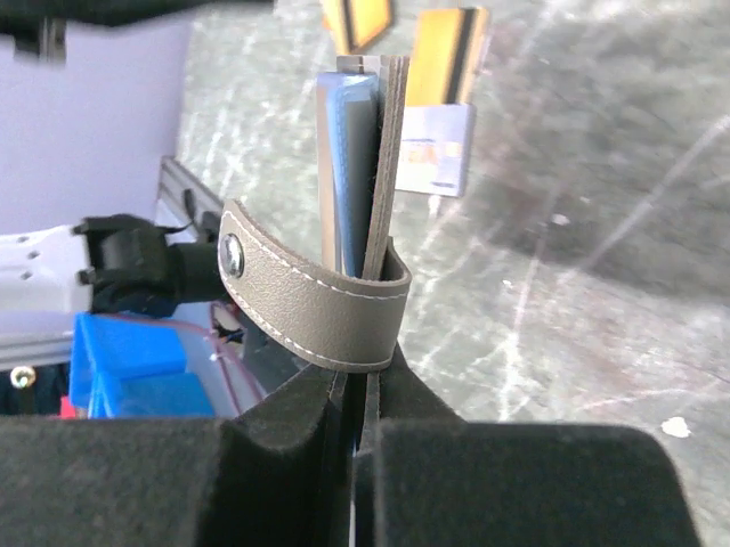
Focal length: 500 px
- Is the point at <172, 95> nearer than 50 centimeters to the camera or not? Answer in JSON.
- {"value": false}
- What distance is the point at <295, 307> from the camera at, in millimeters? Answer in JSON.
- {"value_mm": 98}
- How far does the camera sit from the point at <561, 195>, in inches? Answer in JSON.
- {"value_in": 9.6}
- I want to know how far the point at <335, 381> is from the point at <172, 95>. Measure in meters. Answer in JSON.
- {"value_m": 0.705}
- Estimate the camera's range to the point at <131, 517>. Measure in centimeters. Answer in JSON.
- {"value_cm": 3.0}
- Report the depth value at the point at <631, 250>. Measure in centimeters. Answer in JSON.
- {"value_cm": 21.7}
